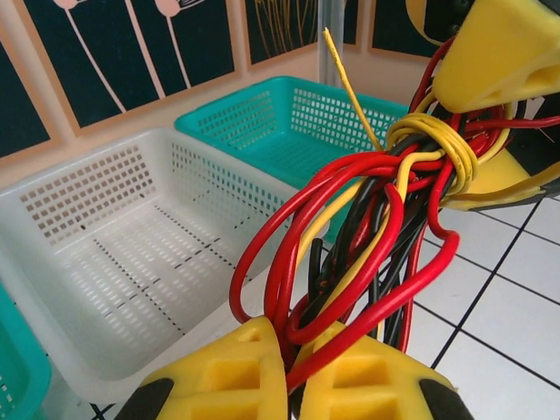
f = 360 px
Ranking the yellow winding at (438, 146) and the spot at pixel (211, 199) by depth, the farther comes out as the spot at pixel (211, 199).
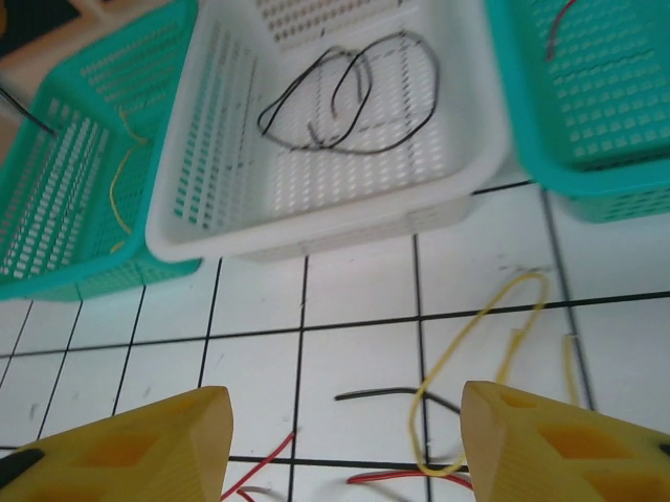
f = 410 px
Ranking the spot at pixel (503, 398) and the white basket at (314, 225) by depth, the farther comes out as the white basket at (314, 225).
